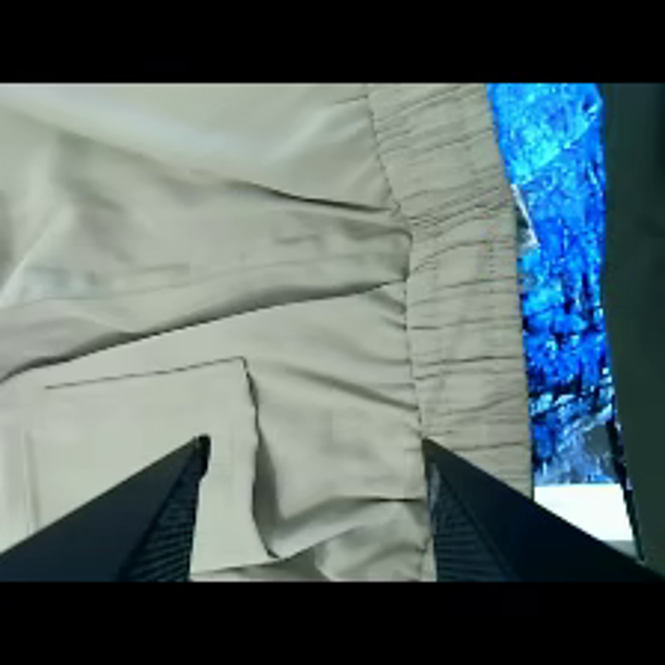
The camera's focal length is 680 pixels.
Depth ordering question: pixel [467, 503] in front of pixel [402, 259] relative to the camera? Yes.
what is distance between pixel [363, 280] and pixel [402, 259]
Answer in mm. It's about 21 mm.
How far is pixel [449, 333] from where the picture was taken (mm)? It's about 308 mm away.
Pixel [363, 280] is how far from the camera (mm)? 337 mm or so.
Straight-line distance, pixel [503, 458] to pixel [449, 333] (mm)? Roughly 60 mm in a straight line.
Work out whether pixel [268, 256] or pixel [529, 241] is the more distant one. I think pixel [268, 256].
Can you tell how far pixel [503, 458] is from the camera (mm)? Depth: 300 mm.
